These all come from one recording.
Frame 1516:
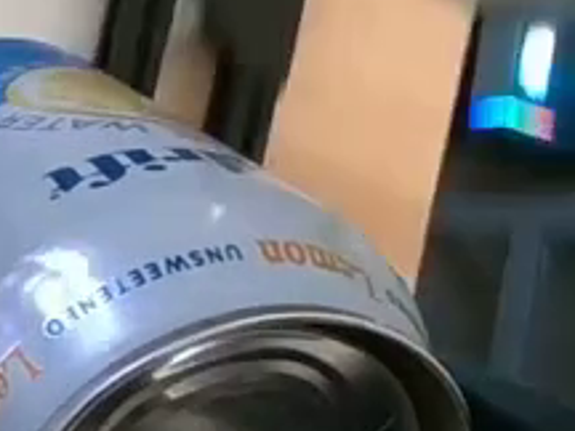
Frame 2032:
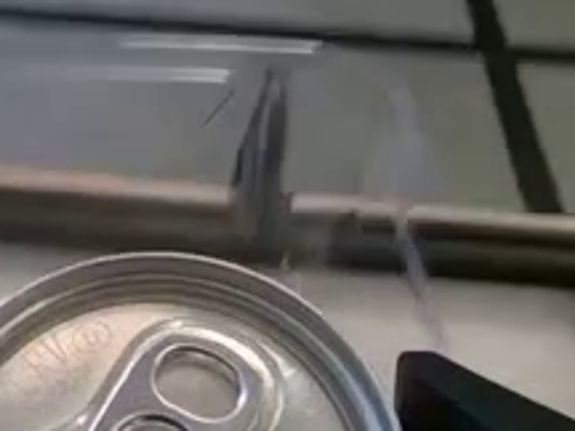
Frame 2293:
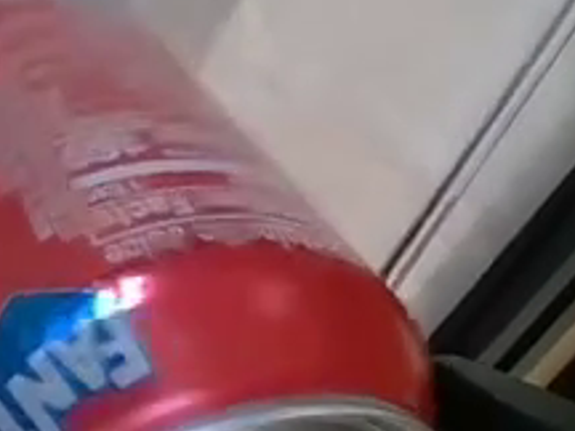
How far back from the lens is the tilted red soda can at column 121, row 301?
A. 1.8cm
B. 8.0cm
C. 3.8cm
B.

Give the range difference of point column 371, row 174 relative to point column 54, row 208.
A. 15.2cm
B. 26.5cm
A.

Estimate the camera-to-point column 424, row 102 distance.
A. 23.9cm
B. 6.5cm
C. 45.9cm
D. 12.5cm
A.

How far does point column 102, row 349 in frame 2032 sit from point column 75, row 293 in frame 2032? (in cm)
0.8cm

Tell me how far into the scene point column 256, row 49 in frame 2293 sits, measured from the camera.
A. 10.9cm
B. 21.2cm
B.

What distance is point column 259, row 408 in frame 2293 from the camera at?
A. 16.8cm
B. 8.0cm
B.

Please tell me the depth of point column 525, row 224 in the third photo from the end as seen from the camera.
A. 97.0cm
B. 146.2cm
B.

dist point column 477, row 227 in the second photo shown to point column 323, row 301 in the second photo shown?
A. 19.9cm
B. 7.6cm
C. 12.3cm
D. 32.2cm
B.

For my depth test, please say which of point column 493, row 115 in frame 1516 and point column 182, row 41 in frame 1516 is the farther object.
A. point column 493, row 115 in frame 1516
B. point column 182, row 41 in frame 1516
A.

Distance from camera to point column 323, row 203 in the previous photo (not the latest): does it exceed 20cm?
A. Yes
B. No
A.

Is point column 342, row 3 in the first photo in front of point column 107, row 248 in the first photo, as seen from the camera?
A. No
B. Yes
A.

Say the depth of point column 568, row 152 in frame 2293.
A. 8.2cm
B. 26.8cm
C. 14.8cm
B.

